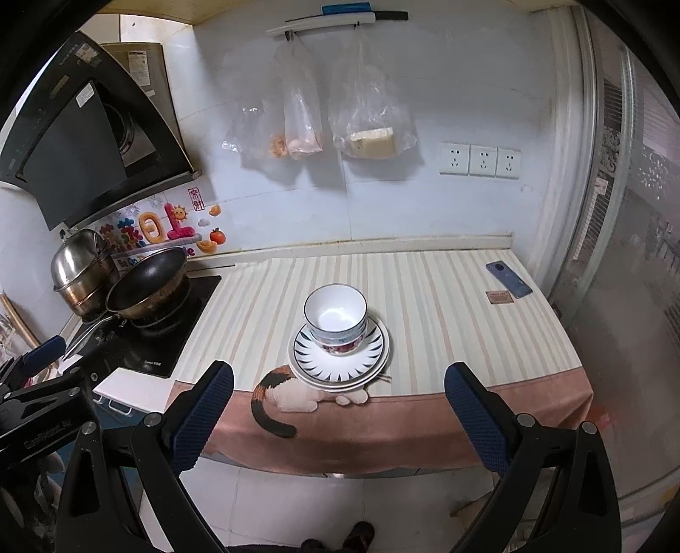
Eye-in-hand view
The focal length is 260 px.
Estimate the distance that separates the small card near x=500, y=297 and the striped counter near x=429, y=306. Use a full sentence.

The distance from the small card near x=500, y=297 to the striped counter near x=429, y=306 is 8.1 inches.

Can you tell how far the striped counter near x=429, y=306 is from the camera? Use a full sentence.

The photo places the striped counter near x=429, y=306 at a depth of 24.3 inches.

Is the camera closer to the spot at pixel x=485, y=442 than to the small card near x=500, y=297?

yes

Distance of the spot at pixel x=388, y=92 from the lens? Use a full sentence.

The spot at pixel x=388, y=92 has a depth from the camera of 17.2 inches.

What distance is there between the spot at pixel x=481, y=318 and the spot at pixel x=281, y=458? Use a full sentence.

The straight-line distance between the spot at pixel x=481, y=318 and the spot at pixel x=281, y=458 is 21.9 inches.

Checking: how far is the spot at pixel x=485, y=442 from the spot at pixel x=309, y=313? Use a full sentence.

Measured in 3D, the distance from the spot at pixel x=485, y=442 to the spot at pixel x=309, y=313 is 16.8 inches.

